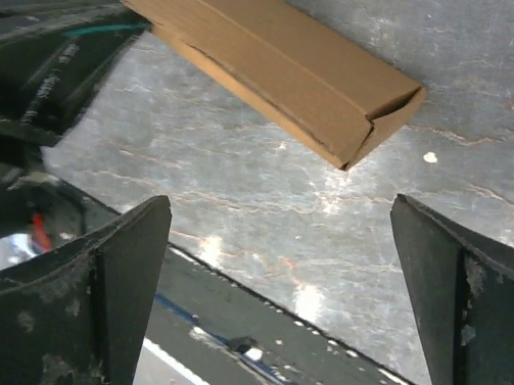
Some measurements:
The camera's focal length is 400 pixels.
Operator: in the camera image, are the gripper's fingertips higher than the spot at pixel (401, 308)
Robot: yes
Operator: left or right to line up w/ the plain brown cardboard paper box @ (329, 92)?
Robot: right
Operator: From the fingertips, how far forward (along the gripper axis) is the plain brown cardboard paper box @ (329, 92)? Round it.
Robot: 5 centimeters
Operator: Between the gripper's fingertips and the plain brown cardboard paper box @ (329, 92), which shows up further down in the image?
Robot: the gripper's fingertips
